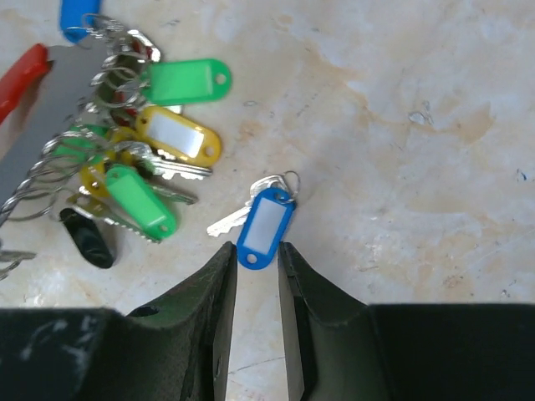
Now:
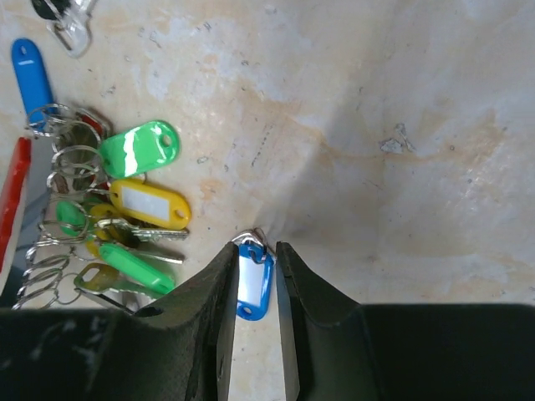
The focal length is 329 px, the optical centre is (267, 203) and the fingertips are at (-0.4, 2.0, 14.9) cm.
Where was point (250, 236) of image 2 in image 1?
[278, 179]
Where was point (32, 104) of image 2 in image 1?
[72, 14]
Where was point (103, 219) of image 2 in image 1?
[122, 141]
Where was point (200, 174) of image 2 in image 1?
[243, 116]
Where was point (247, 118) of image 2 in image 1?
[305, 74]
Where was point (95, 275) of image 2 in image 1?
[89, 203]
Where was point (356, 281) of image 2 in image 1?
[366, 230]
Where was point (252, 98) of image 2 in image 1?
[314, 59]
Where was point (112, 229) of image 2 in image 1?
[128, 155]
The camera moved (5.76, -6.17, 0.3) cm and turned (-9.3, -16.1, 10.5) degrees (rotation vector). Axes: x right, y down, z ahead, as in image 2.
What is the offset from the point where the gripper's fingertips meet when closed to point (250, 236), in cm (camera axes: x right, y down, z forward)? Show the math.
Same point in image 1: (278, 179)
Lens distortion: small
Without the rotation = (278, 179) rotated by (9.3, 16.1, -10.5) degrees = (365, 111)
Parallax in y = 111 - 236 = -125 px
Pixels from centre = 111 - 203 = -92 px
Depth = (focal length * move down - pixels from centre * move ahead) / parallax = (329 * (-6.17) - (-92) * 0.3) / (-125) = (-2029.93 - (-27.6)) / (-125) = -2002.33 / (-125) = 16.0 cm
Right of the camera = (x - centre x) * depth / focal length = (250 - 267) * 16.0 / 329 = -0.8 cm
Down from the camera = (y - centre y) * depth / focal length = (236 - 203) * 16.0 / 329 = 1.6 cm
From the fingertips = (right, down, depth) - fingertips = (-0.8, 1.6, 16.0) - (-0.4, 2.0, 14.9) = (-0.4, -0.4, 1.1) cm
Would closing now pinch that exact spot? maybe
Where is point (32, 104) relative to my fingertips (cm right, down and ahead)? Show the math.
Same point in image 1: (72, 14)
Lens distortion: small
Without the rotation = (72, 14) rotated by (9.3, 16.1, -10.5) degrees = (136, -2)
Parallax in y = -2 - 104 = -106 px
Pixels from centre = -2 - 203 = -205 px
Depth = (focal length * move down - pixels from centre * move ahead) / parallax = (329 * (-6.17) - (-205) * 0.3) / (-106) = (-2029.93 - (-61.5)) / (-106) = -1968.43 / (-106) = 18.6 cm
Right of the camera ~ -13.5 cm
Down from the camera ~ -5.7 cm
From the fingertips = (right, down, depth) - fingertips = (-13.5, -5.7, 18.6) - (-0.4, 2.0, 14.9) = (-13.1, -7.7, 3.7) cm
Would closing now pinch that exact spot? no
